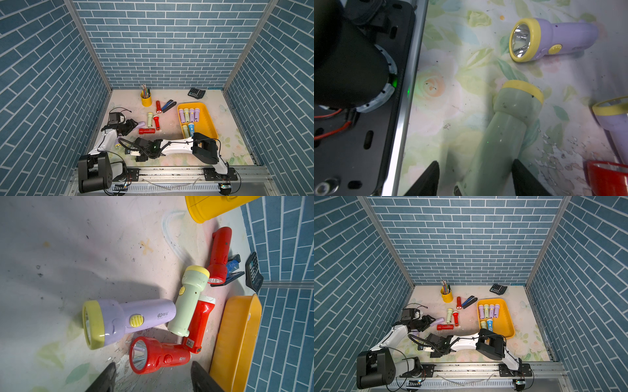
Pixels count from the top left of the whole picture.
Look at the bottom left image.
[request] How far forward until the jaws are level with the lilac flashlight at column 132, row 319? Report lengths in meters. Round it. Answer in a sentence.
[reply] The forward distance from the fingertips along the gripper's pointing direction to the lilac flashlight at column 132, row 319 is 0.04 meters.
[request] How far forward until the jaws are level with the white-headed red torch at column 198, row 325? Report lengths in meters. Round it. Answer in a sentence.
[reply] The forward distance from the fingertips along the gripper's pointing direction to the white-headed red torch at column 198, row 325 is 0.12 meters.
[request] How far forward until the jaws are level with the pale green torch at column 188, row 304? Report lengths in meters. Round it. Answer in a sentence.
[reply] The forward distance from the fingertips along the gripper's pointing direction to the pale green torch at column 188, row 304 is 0.11 meters.
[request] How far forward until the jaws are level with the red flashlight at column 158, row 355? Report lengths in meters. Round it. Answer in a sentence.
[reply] The forward distance from the fingertips along the gripper's pointing direction to the red flashlight at column 158, row 355 is 0.04 meters.
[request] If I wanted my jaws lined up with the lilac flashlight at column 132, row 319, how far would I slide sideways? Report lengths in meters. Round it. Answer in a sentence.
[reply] The lateral offset of the lilac flashlight at column 132, row 319 from the gripper fingertips is 0.02 meters left.
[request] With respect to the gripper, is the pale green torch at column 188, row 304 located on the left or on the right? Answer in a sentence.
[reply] Relative to my fingers, the pale green torch at column 188, row 304 is on my right.
